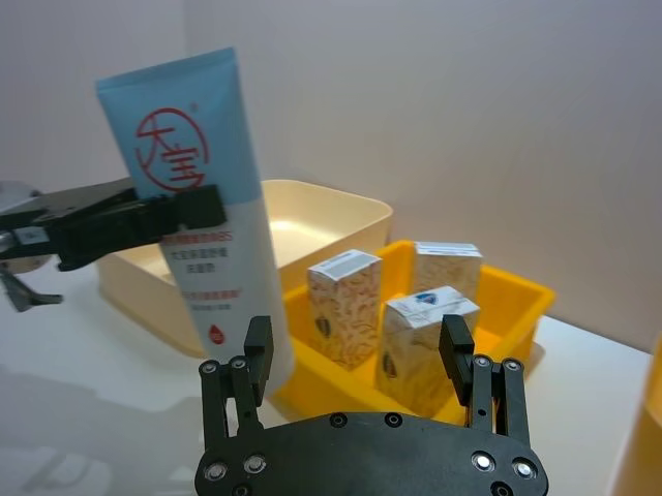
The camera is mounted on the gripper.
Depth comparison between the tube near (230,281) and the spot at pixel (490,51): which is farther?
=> The spot at pixel (490,51).
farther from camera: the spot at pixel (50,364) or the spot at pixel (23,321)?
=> The spot at pixel (23,321).
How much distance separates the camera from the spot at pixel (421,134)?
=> Roughly 52.8 centimetres.
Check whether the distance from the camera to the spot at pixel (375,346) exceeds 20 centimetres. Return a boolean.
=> True
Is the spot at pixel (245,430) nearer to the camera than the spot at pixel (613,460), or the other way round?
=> The spot at pixel (245,430).
